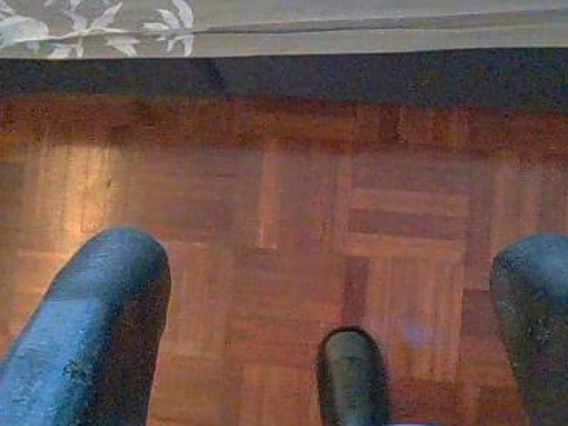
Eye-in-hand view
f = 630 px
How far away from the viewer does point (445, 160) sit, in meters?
Depth: 0.692 m.
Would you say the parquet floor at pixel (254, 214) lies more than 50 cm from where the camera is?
yes
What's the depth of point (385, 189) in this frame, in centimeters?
That's 69.5 cm.
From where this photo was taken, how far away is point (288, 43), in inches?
About 18.8 in from the camera.
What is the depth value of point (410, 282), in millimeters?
Somewhere near 683 mm.
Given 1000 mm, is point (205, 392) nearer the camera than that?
yes
